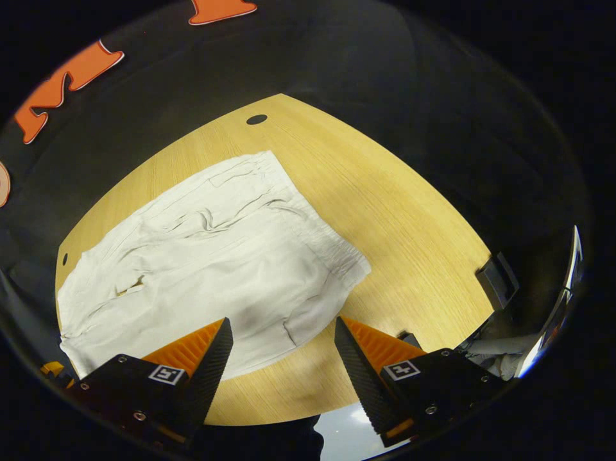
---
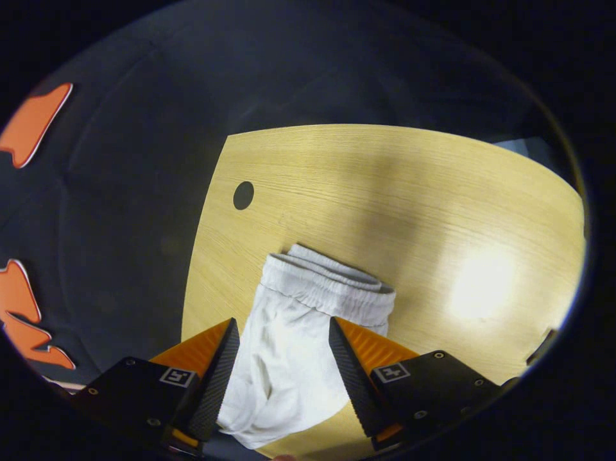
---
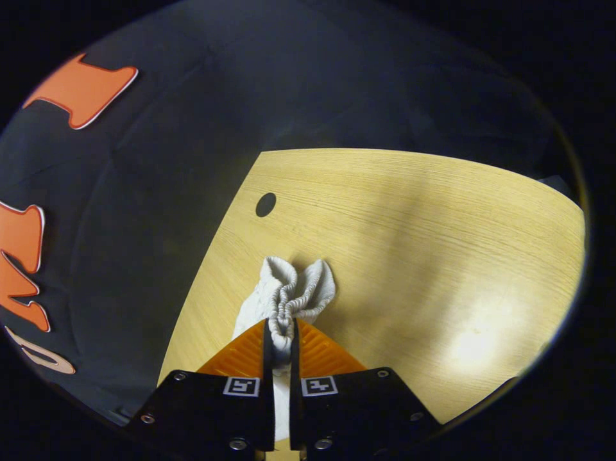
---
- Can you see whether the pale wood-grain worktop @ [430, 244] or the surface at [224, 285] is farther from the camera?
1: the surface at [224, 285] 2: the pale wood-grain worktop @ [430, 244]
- 1: the surface at [224, 285]
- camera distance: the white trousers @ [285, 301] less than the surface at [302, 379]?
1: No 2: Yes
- 1: No
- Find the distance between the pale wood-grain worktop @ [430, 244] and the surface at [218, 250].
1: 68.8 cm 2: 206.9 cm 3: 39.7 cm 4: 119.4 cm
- 3: 39.7 cm
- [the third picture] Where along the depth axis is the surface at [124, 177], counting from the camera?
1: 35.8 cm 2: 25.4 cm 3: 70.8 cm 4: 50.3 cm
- 2: 25.4 cm
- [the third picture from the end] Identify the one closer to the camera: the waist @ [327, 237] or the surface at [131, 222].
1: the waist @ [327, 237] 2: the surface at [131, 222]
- 1: the waist @ [327, 237]
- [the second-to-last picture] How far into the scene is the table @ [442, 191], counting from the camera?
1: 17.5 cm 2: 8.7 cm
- 1: 17.5 cm
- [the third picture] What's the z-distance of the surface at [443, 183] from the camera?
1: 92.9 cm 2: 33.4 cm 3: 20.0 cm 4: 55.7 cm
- 3: 20.0 cm
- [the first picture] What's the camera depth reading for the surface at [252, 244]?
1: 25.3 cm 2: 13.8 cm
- 1: 25.3 cm
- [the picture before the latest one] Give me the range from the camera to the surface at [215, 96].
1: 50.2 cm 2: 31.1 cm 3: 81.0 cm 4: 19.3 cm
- 2: 31.1 cm
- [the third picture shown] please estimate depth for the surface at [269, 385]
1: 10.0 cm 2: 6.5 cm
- 2: 6.5 cm
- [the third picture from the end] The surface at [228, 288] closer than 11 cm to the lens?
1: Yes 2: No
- 2: No
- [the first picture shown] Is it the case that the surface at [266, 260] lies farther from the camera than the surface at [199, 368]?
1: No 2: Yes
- 2: Yes
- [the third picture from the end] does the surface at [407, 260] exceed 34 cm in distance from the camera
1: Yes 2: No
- 2: No
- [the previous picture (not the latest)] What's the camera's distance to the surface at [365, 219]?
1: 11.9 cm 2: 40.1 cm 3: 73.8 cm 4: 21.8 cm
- 4: 21.8 cm
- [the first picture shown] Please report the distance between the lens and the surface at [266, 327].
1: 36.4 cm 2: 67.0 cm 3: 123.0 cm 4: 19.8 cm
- 4: 19.8 cm
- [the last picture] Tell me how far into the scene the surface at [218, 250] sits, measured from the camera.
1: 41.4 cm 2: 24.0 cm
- 1: 41.4 cm
